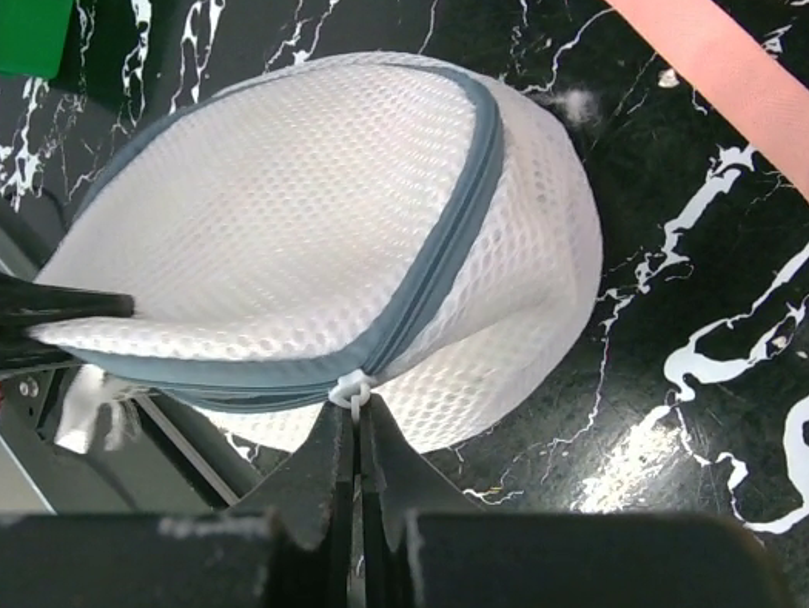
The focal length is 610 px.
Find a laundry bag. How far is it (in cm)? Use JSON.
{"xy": [353, 226], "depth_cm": 16.0}
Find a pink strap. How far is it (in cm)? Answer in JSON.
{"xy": [775, 111], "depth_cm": 19.0}
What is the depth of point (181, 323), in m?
0.142
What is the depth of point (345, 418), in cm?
12.4
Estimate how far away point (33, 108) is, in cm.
41.4
